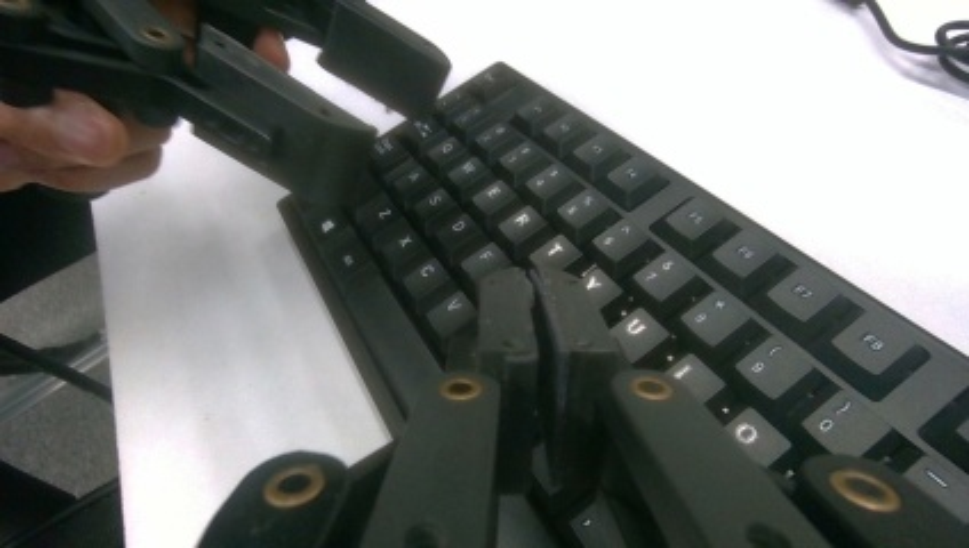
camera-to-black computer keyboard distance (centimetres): 12.4
